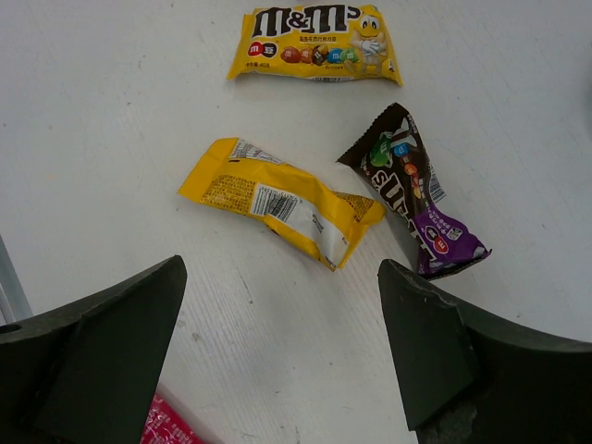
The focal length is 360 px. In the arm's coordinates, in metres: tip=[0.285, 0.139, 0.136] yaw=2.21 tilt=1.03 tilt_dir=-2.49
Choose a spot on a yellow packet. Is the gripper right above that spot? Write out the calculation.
Yellow packet: at (235, 178)
Where the gripper would land: (289, 272)
Gap right in the image: about -0.036 m
Gap up in the image: about 0.063 m
Image right, in the arm's axes = (cos(yaw), sin(yaw)) = (cos(2.21), sin(2.21)) = (-0.597, 0.803)
Image up, in the arm's axes = (-sin(yaw), cos(yaw)) = (-0.803, -0.597)
Move = gap right * image right + gap up * image up = -0.036 * (-0.597, 0.803) + 0.063 * (-0.803, -0.597) = (-0.029, -0.067) m
Goal = tip + move = (0.285, 0.139) + (-0.029, -0.067) = (0.256, 0.072) m
Distance to move = sqrt((-0.029)^2 + (-0.067)^2) = 0.073 m
Lined up (within 0.02 m)? 0.073 >= 0.02, so no
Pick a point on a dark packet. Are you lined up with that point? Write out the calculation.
Dark packet: at (389, 156)
Where the gripper would land: (289, 272)
Gap right in the image: about 0.066 m
Gap up in the image: about 0.075 m
Image right, in the arm's axes = (cos(yaw), sin(yaw)) = (cos(2.21), sin(2.21)) = (-0.597, 0.803)
Image up, in the arm's axes = (-sin(yaw), cos(yaw)) = (-0.803, -0.597)
Move = gap right * image right + gap up * image up = 0.066 * (-0.597, 0.803) + 0.075 * (-0.803, -0.597) = (-0.100, 0.008) m
Goal = tip + move = (0.285, 0.139) + (-0.100, 0.008) = (0.185, 0.147) m
Distance to move = sqrt((-0.100)^2 + 0.008^2) = 0.100 m
Lined up (within 0.02 m)? 0.100 >= 0.02, so no
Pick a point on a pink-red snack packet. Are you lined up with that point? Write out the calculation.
Pink-red snack packet: at (165, 427)
Where the gripper would land: (289, 272)
Gap right in the image: about -0.085 m
Gap up in the image: about -0.109 m
Image right, in the arm's axes = (cos(yaw), sin(yaw)) = (cos(2.21), sin(2.21)) = (-0.597, 0.803)
Image up, in the arm's axes = (-sin(yaw), cos(yaw)) = (-0.803, -0.597)
Move = gap right * image right + gap up * image up = -0.085 * (-0.597, 0.803) + (-0.109) * (-0.803, -0.597) = (0.138, -0.003) m
Goal = tip + move = (0.285, 0.139) + (0.138, -0.003) = (0.423, 0.136) m
Distance to move = sqrt(0.138^2 + (-0.003)^2) = 0.138 m
Lined up (within 0.02 m)? 0.138 >= 0.02, so no
